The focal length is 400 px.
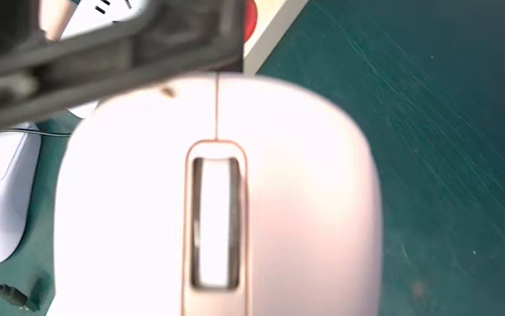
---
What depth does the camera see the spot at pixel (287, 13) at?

about 227 mm

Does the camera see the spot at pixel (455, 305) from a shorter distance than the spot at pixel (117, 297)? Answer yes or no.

no

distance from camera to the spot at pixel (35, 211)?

about 291 mm

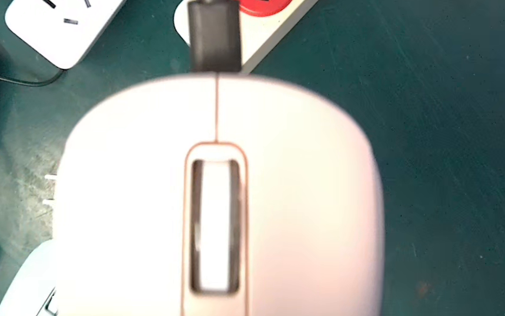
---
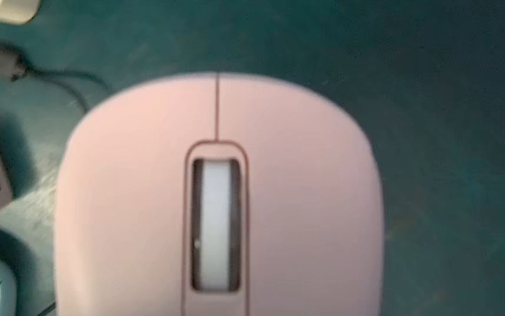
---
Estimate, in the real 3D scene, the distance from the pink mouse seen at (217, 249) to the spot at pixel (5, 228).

about 192 mm

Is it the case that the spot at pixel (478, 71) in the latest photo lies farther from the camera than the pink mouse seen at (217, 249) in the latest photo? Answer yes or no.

yes

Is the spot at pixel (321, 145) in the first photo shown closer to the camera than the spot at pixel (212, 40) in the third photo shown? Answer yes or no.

yes

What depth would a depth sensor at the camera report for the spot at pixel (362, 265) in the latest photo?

about 71 mm

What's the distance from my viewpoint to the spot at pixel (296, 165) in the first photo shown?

about 66 mm

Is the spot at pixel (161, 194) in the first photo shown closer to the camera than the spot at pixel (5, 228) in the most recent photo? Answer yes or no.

yes

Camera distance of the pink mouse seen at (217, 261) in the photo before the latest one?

about 65 mm

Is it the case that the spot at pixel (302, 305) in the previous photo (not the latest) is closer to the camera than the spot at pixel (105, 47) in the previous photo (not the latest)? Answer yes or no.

yes

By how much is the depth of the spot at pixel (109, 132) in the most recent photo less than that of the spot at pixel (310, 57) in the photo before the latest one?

159 mm

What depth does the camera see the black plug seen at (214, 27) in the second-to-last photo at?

about 80 mm

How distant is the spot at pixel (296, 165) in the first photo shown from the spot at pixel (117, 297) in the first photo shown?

about 36 mm

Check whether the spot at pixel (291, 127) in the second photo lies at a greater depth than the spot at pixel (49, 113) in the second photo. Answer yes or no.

no

